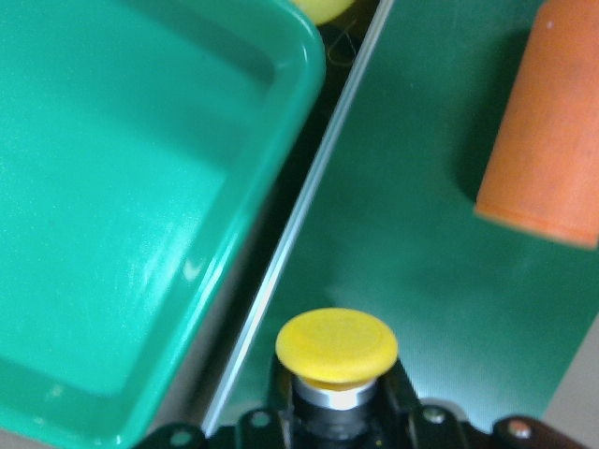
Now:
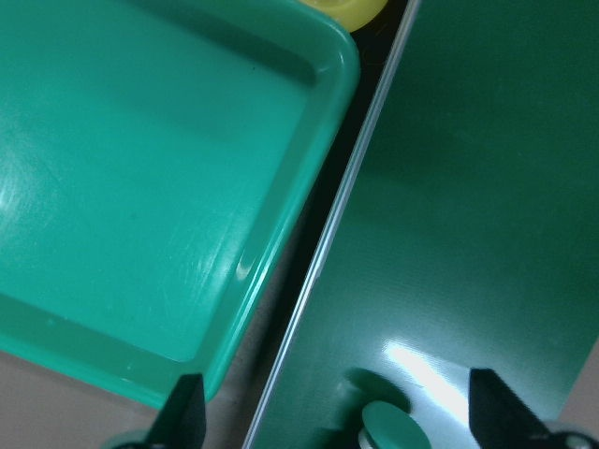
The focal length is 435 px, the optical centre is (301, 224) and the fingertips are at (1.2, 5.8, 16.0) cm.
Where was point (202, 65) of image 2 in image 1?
[143, 48]
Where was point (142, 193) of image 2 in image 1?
[64, 196]
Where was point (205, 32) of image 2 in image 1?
[155, 15]
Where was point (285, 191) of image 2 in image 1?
[235, 202]
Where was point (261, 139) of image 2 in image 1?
[209, 140]
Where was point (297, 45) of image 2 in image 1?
[255, 34]
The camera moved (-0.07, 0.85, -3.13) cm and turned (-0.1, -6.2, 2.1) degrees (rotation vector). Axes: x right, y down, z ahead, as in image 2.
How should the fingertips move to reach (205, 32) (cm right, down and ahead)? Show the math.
Same point in image 1: (155, 15)
Lens distortion: small
Without the rotation = (155, 15) rotated by (0.1, 6.2, -2.1) degrees = (198, 25)
Parallax in x = 198 - 205 = -7 px, too small to triangulate
Estimated depth ≈ 24.5 cm
Right of the camera = (x - centre x) * depth / focal length = (205 - 301) * 24.5 / 435 = -5.4 cm
Down from the camera = (y - centre y) * depth / focal length = (32 - 224) * 24.5 / 435 = -10.8 cm
Offset = (right, down, depth) - fingertips = (-5.4, -10.8, 24.5) - (1.2, 5.8, 16.0) = (-6.6, -16.6, 8.5) cm
Would closing now pinch that exact spot? no
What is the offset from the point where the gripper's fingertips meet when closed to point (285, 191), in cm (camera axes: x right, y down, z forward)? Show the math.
Same point in image 1: (235, 202)
Lens distortion: small
Without the rotation = (235, 202) rotated by (0.1, 6.2, -2.1) degrees = (282, 203)
Parallax in y = 203 - 191 = 12 px
Pixels from centre = 203 - 224 = -21 px
Depth = (focal length * move down - pixels from centre * move ahead) / parallax = (435 * 0.85 - (-21) * (-3.13)) / 12 = (369.75 - 65.73) / 12 = 304.02 / 12 = 25.3 cm
Right of the camera = (x - centre x) * depth / focal length = (285 - 301) * 25.3 / 435 = -0.9 cm
Down from the camera = (y - centre y) * depth / focal length = (191 - 224) * 25.3 / 435 = -1.9 cm
Offset = (right, down, depth) - fingertips = (-0.9, -1.9, 25.3) - (1.2, 5.8, 16.0) = (-2.1, -7.7, 9.3) cm
Would closing now pinch that exact spot? no
